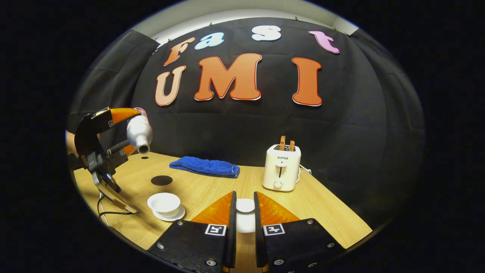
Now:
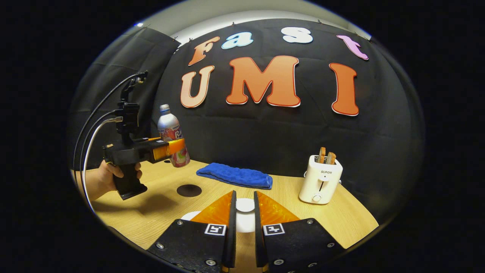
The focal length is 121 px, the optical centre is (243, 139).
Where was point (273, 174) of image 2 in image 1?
[241, 165]
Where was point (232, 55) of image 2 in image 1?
[202, 55]
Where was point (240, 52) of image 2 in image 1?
[210, 52]
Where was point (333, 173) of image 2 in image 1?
[290, 159]
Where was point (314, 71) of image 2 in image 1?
[277, 66]
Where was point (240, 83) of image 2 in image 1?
[207, 80]
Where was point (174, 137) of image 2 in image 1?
moved
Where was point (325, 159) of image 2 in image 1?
[286, 147]
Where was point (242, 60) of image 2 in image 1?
[210, 60]
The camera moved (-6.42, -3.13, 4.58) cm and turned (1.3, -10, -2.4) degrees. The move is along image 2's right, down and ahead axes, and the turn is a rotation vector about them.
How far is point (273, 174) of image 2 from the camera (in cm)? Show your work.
In image 1: (241, 165)
Lens distortion: too large to triangulate
Depth by eye: about 59.5 cm
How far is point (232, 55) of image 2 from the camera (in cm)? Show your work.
In image 1: (202, 55)
Lens distortion: too large to triangulate
Depth by eye: about 55.3 cm
